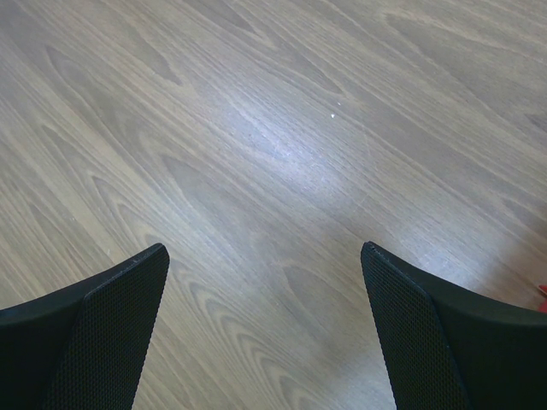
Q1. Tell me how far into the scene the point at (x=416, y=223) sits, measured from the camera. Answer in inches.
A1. 10 in

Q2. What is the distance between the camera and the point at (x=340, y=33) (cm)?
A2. 28 cm

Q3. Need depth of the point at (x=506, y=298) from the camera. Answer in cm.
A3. 23 cm

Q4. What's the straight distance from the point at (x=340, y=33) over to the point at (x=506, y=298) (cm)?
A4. 24 cm

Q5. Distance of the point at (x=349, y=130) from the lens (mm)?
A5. 272 mm

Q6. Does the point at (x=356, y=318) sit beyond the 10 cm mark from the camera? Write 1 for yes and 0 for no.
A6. 1

